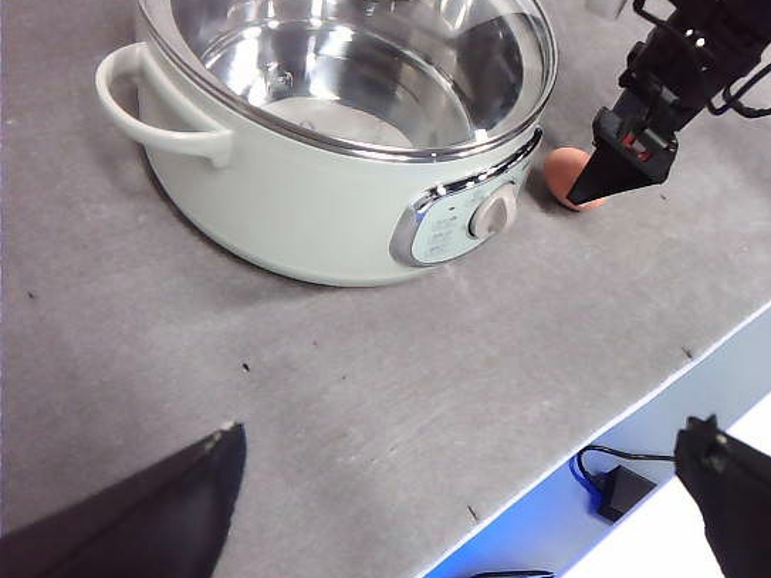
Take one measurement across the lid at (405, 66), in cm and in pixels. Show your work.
True size ≈ 22.1 cm
Edges: (178, 66), (555, 66)
Apparent size = 555 − 178 = 377 px
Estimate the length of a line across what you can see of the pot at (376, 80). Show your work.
True size ≈ 22.4 cm
Edges: (118, 127), (538, 127)
Apparent size = 538 − 118 = 420 px
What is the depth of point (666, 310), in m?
0.516
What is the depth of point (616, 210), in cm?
55.9
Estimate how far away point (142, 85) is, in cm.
34.0
